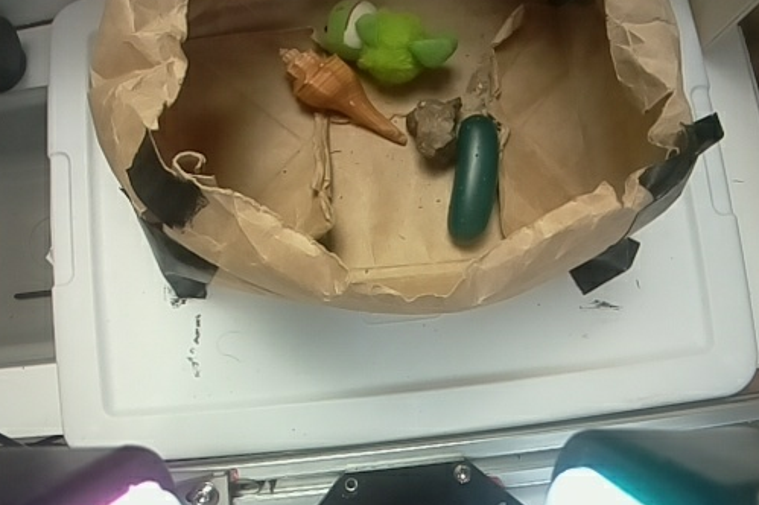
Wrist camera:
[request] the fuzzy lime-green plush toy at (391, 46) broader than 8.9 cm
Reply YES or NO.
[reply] NO
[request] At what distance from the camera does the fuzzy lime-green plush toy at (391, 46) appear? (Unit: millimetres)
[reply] 273
